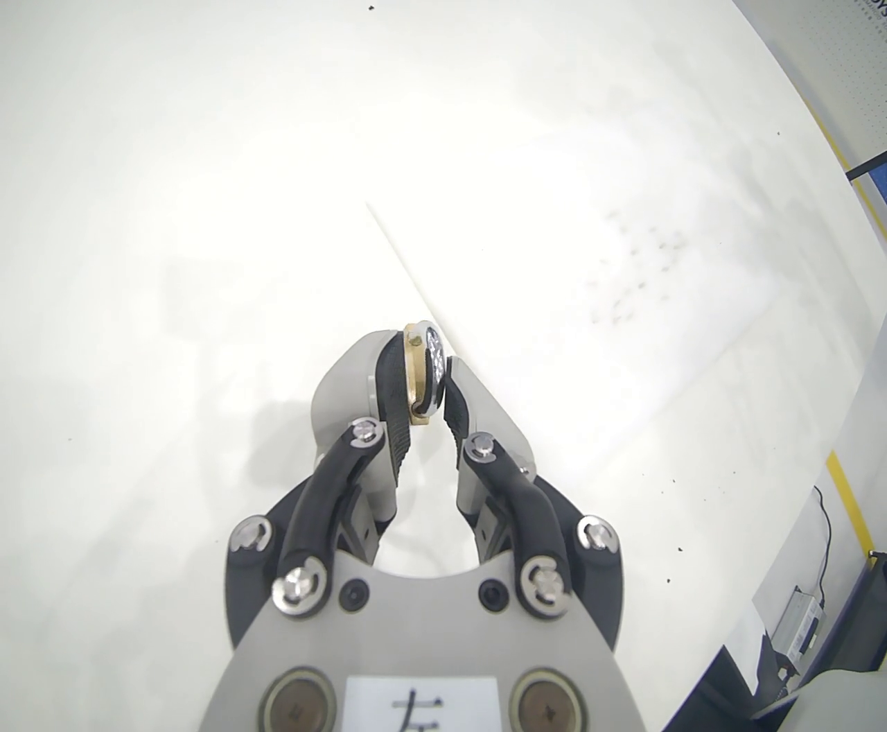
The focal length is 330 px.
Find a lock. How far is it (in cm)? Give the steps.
Position in the image: (419, 364)
Edges: (422, 321), (428, 418)
Span in the image = sqrt((428 - 422)^2 + (418 - 321)^2) = 97 px
Actual span: about 3.7 cm
Depth = focal length * actual span / span in the image = 330 * 3.7 / 97 = 12.6 cm
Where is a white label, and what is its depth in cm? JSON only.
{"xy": [423, 704], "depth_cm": 4.6}
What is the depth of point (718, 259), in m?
0.263
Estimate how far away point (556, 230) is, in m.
0.218
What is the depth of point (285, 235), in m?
0.170
